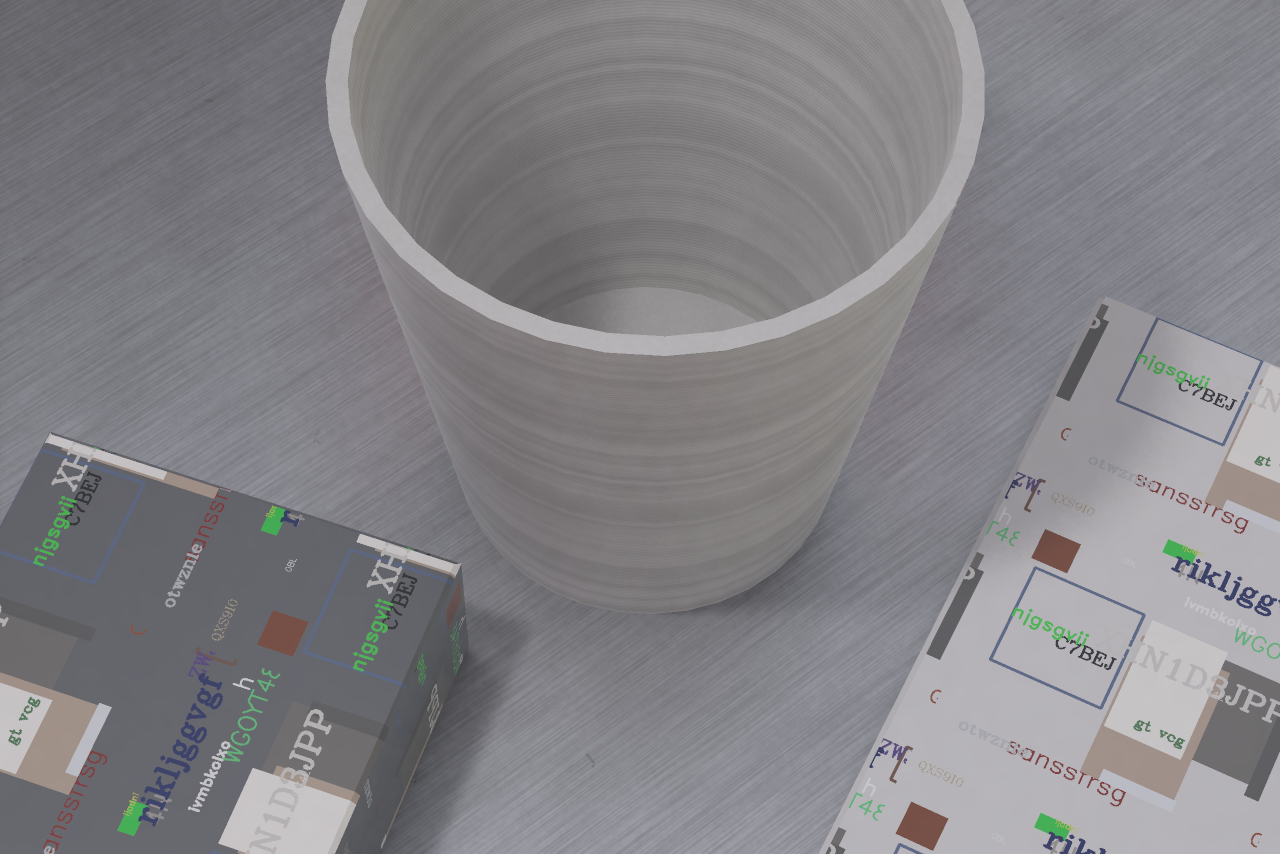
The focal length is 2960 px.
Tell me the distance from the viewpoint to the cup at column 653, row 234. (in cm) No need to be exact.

49 cm

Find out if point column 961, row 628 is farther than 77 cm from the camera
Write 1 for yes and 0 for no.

0

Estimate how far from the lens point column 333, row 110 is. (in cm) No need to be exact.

40 cm

